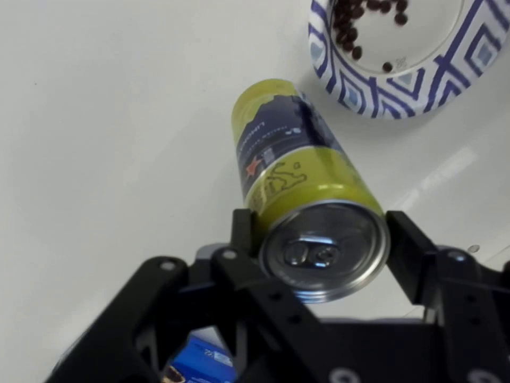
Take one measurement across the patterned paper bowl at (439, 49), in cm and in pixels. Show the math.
Real span: about 13.8 cm
Edge pixels: (312, 59), (494, 59)
Span in pixels = 494 - 312 = 182 px
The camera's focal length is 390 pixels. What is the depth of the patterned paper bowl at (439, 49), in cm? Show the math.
Depth = focal length * real span / span in pixels = 390 * 13.8 / 182 = 29.6 cm
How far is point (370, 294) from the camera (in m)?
0.507
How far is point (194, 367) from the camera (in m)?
0.509
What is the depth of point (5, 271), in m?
0.451
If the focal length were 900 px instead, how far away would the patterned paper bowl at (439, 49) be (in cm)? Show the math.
Depth = focal length * real span / span in pixels = 900 * 13.8 / 182 = 68.2 cm
